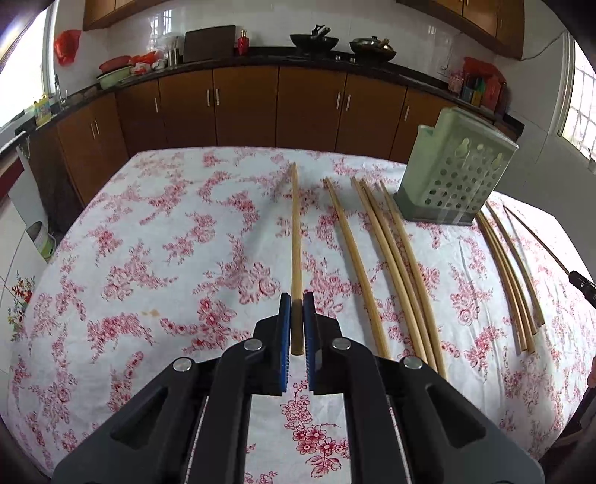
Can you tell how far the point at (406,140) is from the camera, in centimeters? around 126 centimeters
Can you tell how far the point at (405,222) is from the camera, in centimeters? around 25 centimeters
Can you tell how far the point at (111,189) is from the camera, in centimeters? around 25 centimeters
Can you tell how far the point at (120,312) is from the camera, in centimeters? around 14 centimeters
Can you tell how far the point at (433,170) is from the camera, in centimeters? around 20 centimeters
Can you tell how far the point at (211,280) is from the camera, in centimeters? around 18 centimeters
